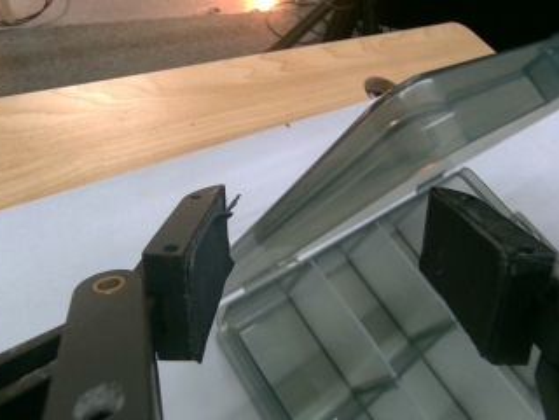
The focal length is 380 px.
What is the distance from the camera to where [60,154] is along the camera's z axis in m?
0.25

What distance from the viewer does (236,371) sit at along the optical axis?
7.08 inches

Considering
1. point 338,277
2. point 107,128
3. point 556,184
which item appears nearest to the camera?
point 338,277

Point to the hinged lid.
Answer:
[444,114]

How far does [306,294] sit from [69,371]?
0.490ft

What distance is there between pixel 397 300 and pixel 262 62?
0.832 ft

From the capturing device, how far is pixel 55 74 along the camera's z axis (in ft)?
3.79

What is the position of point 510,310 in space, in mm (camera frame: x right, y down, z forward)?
(44, 19, 70)

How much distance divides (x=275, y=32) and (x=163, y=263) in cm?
167.7

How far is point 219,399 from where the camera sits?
17.7 centimetres

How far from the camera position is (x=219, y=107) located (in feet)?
1.02

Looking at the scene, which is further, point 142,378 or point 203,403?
point 203,403

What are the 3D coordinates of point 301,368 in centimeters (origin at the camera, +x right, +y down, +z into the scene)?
(1.1, 8.1, 19.3)

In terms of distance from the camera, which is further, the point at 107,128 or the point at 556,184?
the point at 556,184

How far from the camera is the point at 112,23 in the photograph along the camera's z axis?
4.383 ft

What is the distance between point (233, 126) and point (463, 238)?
0.802 feet

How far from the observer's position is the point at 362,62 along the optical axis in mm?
405

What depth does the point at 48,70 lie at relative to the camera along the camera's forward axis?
3.785 feet
